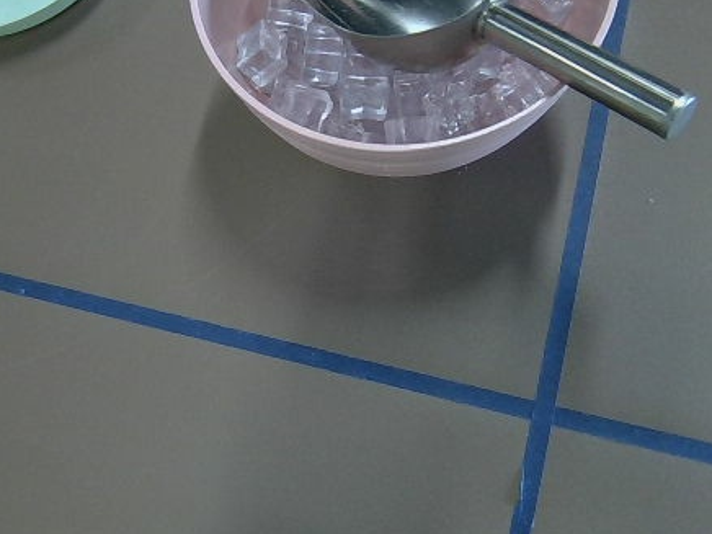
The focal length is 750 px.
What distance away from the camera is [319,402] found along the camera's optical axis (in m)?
0.388

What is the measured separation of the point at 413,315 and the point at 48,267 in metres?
0.207

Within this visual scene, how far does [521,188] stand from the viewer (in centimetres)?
41.7

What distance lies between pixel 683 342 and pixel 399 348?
0.468 ft

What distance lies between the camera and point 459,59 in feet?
1.158

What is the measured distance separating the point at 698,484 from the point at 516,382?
9.6cm

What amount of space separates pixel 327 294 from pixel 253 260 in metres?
0.046

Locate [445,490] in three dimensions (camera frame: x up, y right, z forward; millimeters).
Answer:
(-110, 44, 372)

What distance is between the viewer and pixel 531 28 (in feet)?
1.059

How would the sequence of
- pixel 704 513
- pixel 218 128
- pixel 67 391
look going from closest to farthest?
pixel 704 513
pixel 67 391
pixel 218 128

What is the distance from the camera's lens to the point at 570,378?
38.5cm

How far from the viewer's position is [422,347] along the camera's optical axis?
394 mm

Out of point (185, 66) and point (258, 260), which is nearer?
point (258, 260)

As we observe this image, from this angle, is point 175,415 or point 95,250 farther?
point 95,250

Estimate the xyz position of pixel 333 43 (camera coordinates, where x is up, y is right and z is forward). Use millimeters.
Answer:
(116, -12, 391)

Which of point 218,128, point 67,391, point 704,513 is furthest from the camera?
point 218,128

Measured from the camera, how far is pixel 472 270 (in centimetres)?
40.5

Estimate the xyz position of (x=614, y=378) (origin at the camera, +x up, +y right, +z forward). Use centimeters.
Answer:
(-5.6, 13.0, 38.3)

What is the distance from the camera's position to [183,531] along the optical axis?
0.373 metres

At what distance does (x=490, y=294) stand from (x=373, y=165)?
10.0 cm

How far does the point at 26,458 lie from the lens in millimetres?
388

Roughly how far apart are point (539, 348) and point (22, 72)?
1.142 ft

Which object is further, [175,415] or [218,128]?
[218,128]
